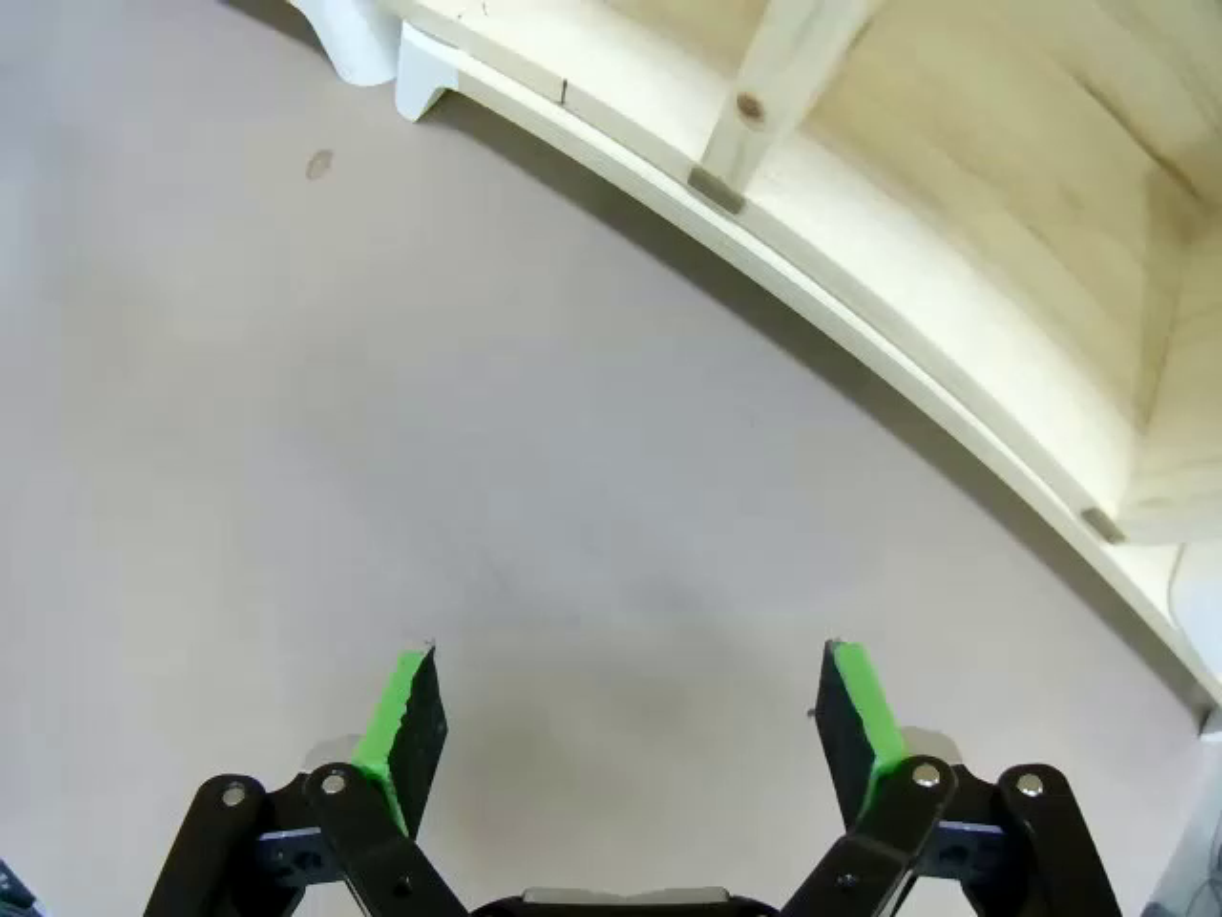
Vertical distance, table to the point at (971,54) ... 2.8 inches
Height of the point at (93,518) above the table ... 0.0 inches
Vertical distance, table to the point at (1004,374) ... 2.7 inches
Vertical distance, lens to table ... 10.0 inches
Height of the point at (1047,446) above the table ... 2.6 inches
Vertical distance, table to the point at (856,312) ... 2.1 inches
